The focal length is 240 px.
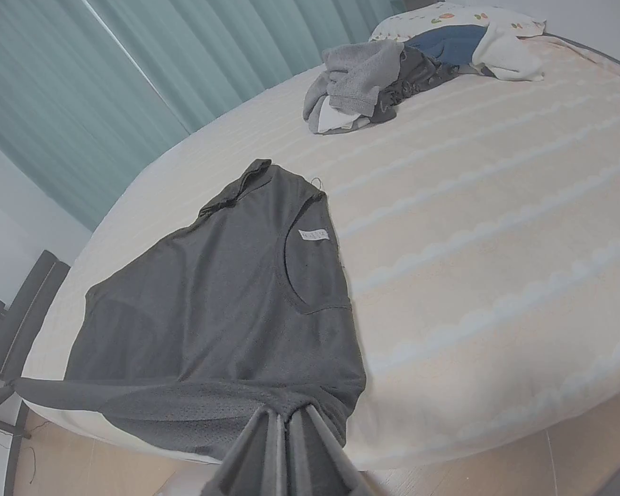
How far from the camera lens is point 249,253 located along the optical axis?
317 millimetres

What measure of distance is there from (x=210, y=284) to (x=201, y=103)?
5.609ft

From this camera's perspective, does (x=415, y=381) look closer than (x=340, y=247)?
Yes

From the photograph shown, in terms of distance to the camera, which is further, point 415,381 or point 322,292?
point 322,292

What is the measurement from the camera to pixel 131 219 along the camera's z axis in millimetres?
734

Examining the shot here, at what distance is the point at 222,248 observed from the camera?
34.9cm

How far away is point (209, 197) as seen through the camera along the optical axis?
0.51 m

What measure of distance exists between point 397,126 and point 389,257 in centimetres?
27.7

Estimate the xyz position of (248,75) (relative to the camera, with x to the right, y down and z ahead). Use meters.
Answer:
(-0.368, -1.140, 1.412)

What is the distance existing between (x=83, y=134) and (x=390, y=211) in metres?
2.44

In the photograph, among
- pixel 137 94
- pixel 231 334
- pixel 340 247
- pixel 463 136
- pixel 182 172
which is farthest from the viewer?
pixel 137 94

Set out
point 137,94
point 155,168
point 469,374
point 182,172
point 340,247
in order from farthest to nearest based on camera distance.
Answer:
point 137,94
point 155,168
point 182,172
point 340,247
point 469,374

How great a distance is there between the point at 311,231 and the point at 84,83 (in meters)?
2.23

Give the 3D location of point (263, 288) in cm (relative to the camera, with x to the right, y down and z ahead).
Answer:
(-5.1, 4.5, 26.6)

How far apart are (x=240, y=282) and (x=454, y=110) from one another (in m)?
0.44

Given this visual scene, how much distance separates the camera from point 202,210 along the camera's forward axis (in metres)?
0.43

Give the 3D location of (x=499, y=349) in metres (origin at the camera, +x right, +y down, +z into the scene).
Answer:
(0.139, 0.068, 0.145)

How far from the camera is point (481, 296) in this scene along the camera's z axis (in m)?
0.17

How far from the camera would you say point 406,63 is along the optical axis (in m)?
0.42

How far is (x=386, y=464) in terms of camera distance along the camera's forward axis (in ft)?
0.47

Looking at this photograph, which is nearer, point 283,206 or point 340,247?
point 340,247

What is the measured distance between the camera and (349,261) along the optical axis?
0.25 meters

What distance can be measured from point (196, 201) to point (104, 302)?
31.0 centimetres
